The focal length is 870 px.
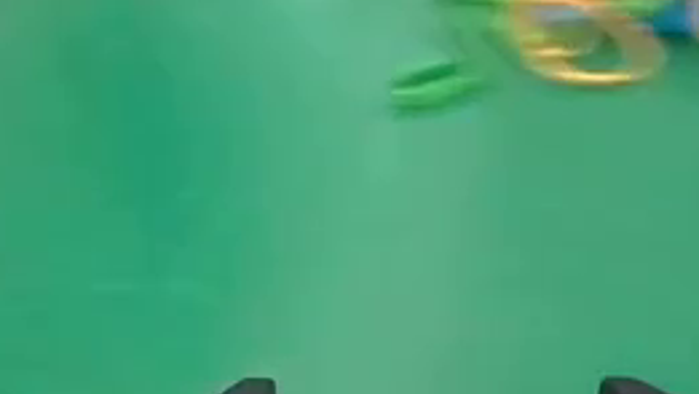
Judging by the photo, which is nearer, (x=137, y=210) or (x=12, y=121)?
(x=137, y=210)

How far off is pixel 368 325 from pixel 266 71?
0.406 feet

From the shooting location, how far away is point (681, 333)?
224mm

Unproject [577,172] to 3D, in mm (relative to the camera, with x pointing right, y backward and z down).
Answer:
(71, -271, -7)

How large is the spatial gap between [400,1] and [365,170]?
0.097 meters

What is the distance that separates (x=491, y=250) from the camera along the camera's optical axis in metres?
0.250

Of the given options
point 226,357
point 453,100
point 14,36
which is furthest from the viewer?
point 14,36

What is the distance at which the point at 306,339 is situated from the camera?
0.232 meters

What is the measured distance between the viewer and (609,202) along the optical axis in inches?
10.28

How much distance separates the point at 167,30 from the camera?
0.345m

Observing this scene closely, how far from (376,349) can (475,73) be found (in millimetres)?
120

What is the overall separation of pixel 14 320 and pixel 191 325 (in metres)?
0.052

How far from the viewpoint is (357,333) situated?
23.2 centimetres

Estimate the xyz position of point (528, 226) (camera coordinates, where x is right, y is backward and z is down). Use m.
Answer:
(0.053, -0.256, 0.009)

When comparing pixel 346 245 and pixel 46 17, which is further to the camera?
pixel 46 17

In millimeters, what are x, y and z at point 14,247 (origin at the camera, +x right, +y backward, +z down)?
(-102, -265, 16)

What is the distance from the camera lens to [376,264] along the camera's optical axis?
250 mm

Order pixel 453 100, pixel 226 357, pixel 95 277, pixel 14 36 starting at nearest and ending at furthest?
pixel 226 357
pixel 95 277
pixel 453 100
pixel 14 36

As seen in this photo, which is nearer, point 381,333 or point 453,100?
point 381,333

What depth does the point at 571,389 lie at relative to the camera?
0.214 metres

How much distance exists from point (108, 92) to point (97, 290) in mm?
95

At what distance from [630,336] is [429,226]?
0.218 ft

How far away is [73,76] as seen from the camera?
32.7cm
